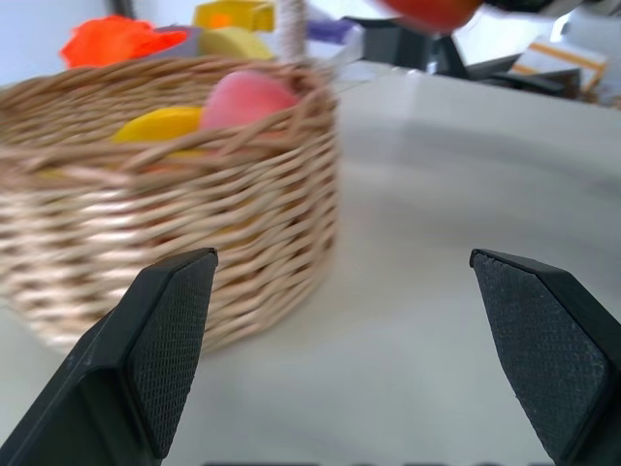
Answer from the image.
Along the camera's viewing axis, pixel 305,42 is twenty-five centimetres out.
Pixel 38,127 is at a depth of twenty-four centimetres.
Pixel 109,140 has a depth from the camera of twenty-seven centimetres.
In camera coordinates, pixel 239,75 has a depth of twenty-two centimetres.
